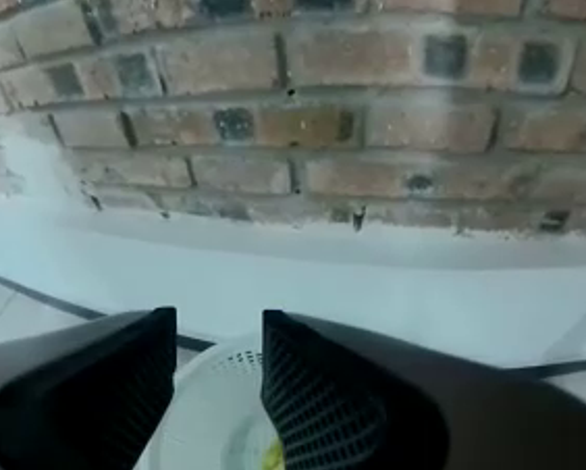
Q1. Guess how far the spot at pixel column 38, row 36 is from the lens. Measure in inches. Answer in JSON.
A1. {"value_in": 8.1}

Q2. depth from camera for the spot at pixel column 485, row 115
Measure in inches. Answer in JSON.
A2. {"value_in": 9.8}

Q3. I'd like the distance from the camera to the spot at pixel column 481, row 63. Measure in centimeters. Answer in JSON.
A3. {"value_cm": 21.3}

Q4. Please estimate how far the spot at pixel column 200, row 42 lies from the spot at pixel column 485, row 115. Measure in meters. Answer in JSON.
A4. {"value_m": 0.253}

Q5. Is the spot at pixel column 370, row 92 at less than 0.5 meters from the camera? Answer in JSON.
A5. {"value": true}

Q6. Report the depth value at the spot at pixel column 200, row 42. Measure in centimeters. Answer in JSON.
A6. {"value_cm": 21.6}

